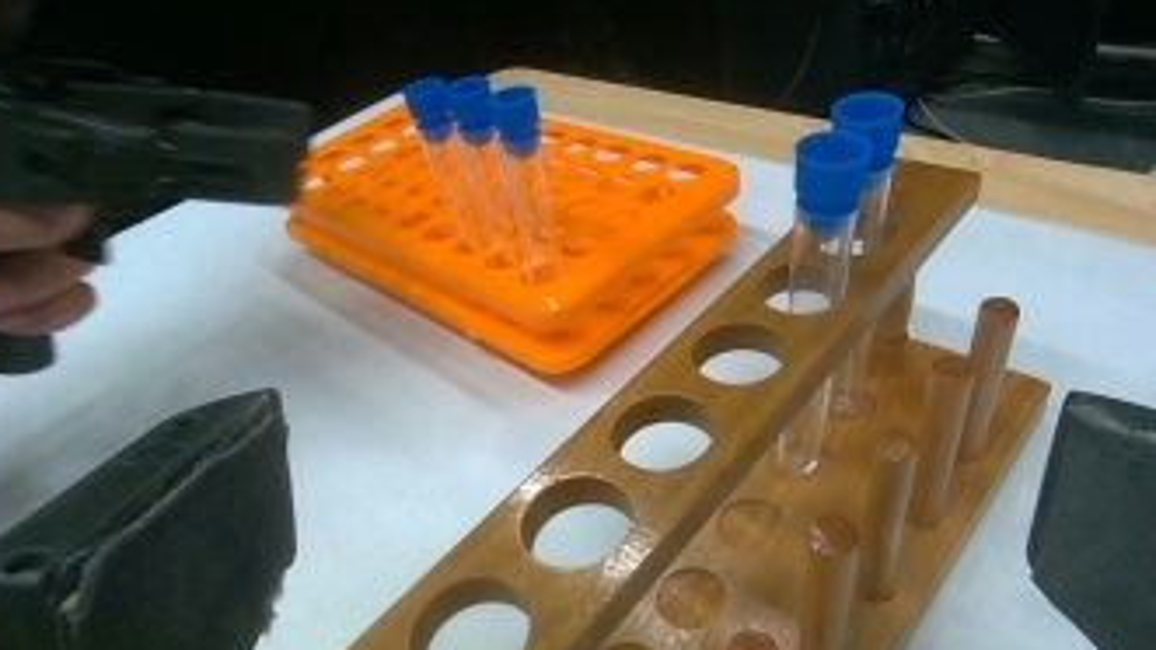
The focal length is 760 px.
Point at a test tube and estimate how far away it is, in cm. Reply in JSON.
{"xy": [515, 103], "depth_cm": 24.4}
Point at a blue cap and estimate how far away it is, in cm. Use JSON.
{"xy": [832, 155], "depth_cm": 17.3}
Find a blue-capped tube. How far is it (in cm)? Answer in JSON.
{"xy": [466, 92], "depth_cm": 25.9}
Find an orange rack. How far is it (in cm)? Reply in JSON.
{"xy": [640, 193], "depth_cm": 33.2}
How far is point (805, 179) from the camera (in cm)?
16.9
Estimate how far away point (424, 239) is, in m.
0.34
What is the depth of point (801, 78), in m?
1.56
